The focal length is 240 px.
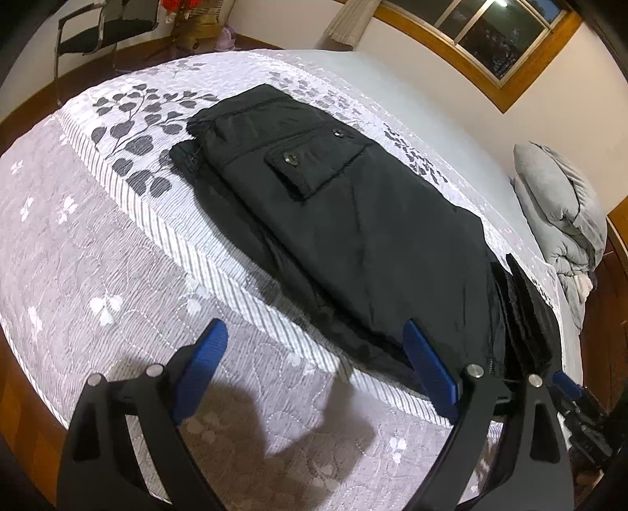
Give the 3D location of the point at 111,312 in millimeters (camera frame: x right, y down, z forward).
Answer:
(-125, 32, 105)

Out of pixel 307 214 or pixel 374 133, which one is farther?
pixel 374 133

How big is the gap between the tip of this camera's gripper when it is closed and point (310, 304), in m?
0.03

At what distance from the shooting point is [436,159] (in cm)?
52.7

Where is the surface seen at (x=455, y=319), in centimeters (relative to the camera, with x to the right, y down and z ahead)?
(11.9, 5.1, 17.5)

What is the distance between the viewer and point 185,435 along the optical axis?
0.307 ft

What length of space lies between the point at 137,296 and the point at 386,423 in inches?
7.83

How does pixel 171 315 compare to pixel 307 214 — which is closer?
pixel 171 315

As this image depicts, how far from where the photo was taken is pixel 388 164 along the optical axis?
23.0 centimetres

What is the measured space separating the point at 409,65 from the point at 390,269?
6.804ft

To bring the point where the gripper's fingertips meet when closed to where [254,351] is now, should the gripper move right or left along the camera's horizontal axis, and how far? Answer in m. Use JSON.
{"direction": "left", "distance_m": 0.038}

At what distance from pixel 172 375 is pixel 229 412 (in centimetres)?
6.9

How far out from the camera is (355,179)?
7.62 inches

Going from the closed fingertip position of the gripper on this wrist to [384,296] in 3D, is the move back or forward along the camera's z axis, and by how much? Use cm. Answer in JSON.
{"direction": "forward", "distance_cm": 2.6}

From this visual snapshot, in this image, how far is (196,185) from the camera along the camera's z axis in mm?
162

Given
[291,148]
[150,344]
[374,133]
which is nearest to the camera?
[150,344]

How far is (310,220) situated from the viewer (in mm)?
160

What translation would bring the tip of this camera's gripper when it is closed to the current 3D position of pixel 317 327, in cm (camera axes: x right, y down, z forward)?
(0.2, 1.4, 3.5)

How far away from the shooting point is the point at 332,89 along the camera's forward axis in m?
0.44

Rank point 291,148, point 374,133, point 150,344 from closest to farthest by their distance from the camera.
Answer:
point 150,344, point 291,148, point 374,133

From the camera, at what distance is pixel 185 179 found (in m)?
0.17

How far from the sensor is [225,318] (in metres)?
0.14

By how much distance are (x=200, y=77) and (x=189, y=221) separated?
11.53 inches

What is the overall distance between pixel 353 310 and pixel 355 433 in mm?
93

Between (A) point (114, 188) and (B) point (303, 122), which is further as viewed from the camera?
(B) point (303, 122)

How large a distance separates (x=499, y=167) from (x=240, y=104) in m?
1.59

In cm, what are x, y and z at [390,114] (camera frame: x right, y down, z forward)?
(21.1, -40.6, 56.5)
